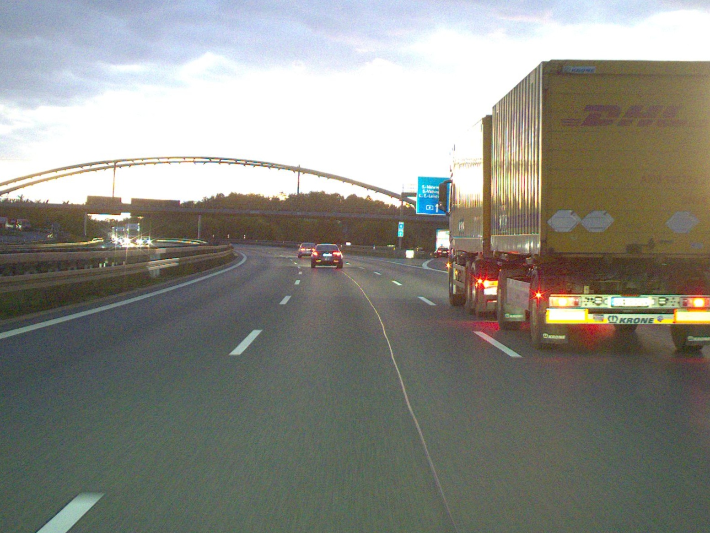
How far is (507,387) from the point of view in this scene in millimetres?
16136

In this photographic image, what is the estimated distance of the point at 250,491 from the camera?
372 inches

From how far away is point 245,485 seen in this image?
9711 mm

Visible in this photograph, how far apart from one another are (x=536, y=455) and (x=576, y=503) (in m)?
2.04

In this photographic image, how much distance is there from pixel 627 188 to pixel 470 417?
738 centimetres

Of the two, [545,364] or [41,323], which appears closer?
[545,364]

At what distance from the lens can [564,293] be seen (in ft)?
66.9

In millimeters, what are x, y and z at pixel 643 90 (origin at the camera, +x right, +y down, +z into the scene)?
(3686, -2232, 19950)

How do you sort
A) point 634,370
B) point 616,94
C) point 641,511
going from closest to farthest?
1. point 641,511
2. point 634,370
3. point 616,94

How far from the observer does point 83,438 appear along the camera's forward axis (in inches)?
469

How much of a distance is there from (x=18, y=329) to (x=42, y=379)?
8618 mm

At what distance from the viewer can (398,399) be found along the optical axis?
49.0ft

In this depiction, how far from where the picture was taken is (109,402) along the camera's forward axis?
14391mm

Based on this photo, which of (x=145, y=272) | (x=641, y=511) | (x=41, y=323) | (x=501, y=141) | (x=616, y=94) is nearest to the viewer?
(x=641, y=511)

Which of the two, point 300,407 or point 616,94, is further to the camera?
point 616,94

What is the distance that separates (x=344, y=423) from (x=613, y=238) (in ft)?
26.3

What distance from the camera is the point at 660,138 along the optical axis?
19970 millimetres

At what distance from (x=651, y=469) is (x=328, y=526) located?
9.57 ft

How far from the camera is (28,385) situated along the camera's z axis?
15951mm

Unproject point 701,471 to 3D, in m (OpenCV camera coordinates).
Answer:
(2.27, 1.33, 10.23)

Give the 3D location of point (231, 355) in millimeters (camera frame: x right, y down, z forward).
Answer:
(-1601, 1143, 20339)

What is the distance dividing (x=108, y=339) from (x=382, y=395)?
8960mm

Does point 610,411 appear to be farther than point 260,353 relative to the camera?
No
